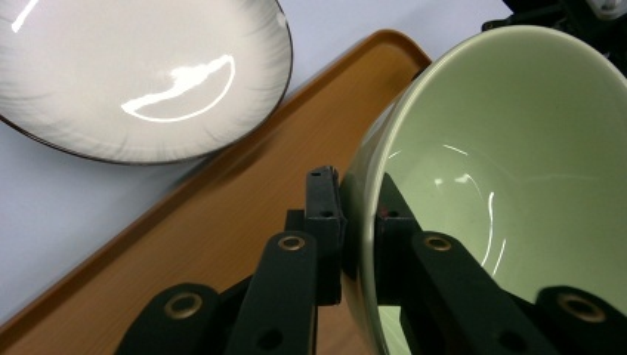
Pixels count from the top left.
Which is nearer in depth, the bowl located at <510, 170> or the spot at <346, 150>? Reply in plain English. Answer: Closer: the bowl located at <510, 170>
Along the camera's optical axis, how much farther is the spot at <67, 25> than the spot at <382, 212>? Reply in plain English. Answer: 142 millimetres farther.
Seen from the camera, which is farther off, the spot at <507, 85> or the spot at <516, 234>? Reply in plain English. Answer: the spot at <516, 234>
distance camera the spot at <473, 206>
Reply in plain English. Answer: The spot at <473, 206> sits about 186 millimetres away.
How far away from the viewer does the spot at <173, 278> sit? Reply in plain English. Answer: The depth is 208 millimetres.
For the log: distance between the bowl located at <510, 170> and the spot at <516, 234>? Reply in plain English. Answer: Roughly 37 millimetres.
